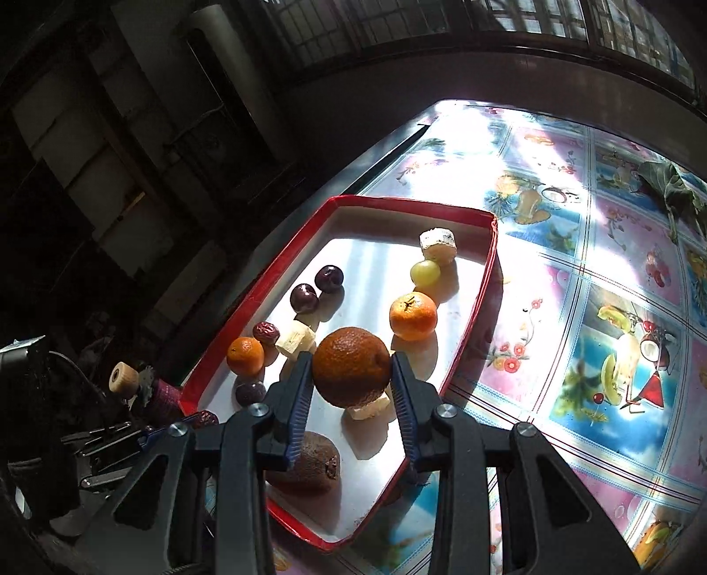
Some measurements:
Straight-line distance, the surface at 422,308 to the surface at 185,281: 164 centimetres.
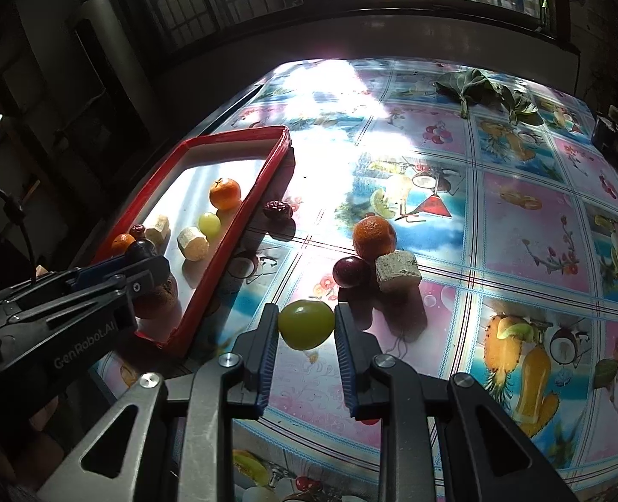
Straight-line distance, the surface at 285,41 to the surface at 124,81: 112 centimetres.
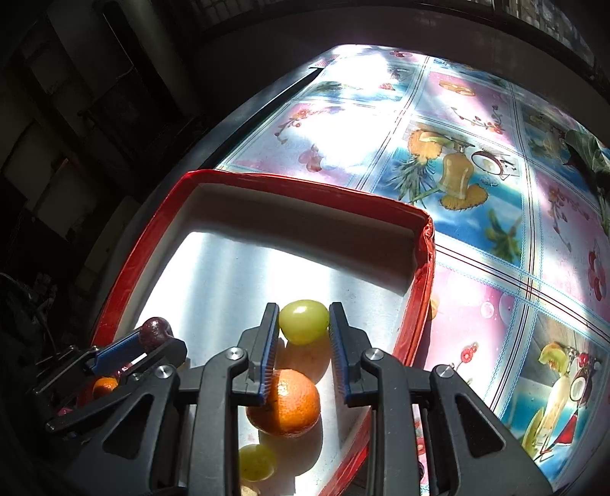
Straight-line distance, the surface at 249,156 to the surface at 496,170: 24 centimetres.
